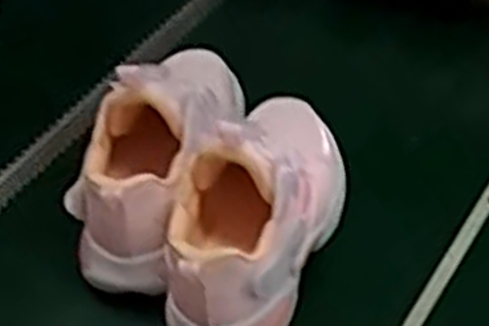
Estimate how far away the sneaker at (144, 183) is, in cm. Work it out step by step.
Edge pixels: (201, 49), (93, 287)
Actual size parallel to the image plane ~ 17.6 cm
Apparent size = sqrt((201 - 93)**2 + (287 - 49)**2) = 261 px
Focal length ~ 940 px
Distance from the camera = focal length * actual size / apparent size = 940 * 17.6 / 261 = 63.4 cm
